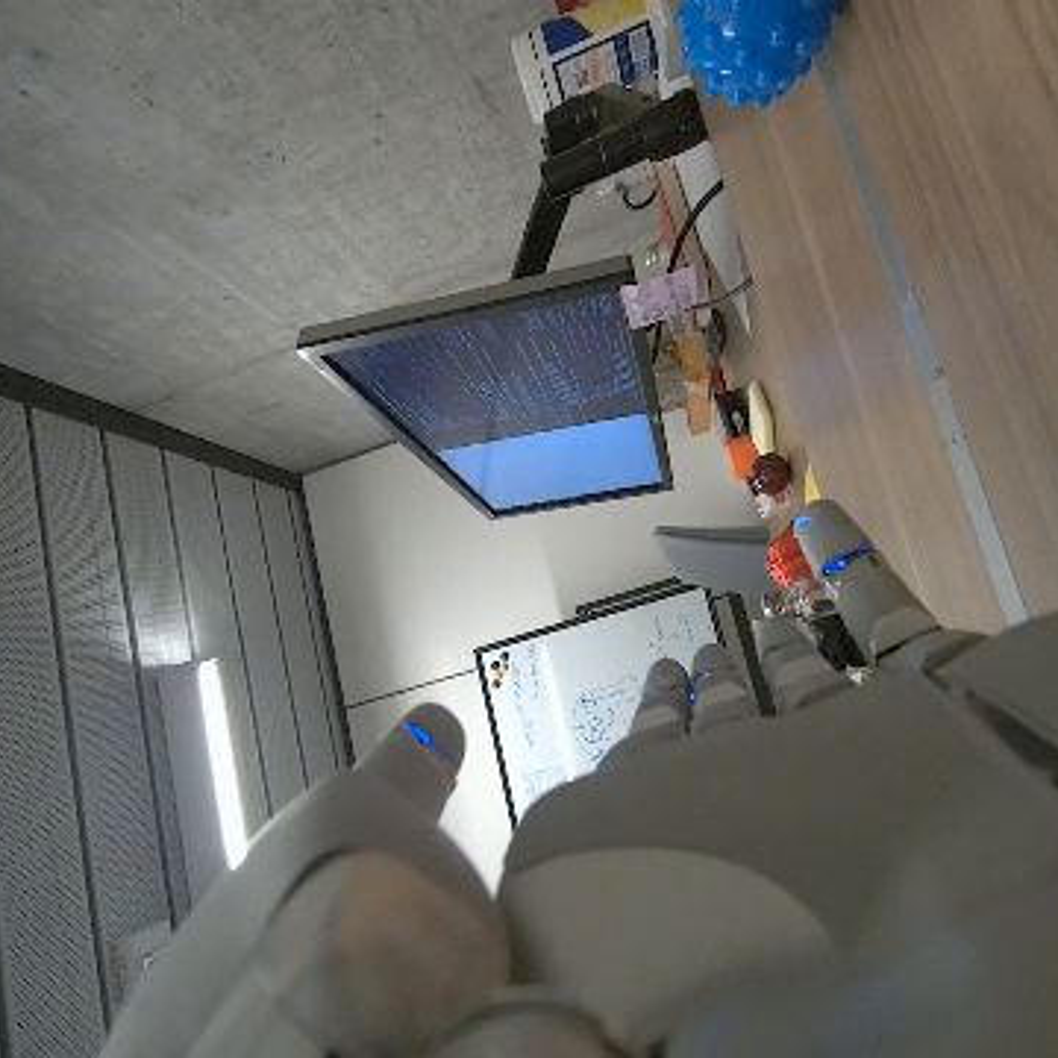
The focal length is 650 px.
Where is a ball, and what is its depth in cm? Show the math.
Pixel: (762, 45)
Edge pixels: (683, 54), (818, 54)
Size in the image = 818 − 683 = 135 px
Real size ≈ 5.2 cm
Distance = focal length × real size ÷ size in the image = 650 × 5.2 ÷ 135 = 25.0 cm
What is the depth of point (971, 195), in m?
0.203
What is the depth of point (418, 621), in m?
2.507
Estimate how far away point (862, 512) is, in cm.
41.1
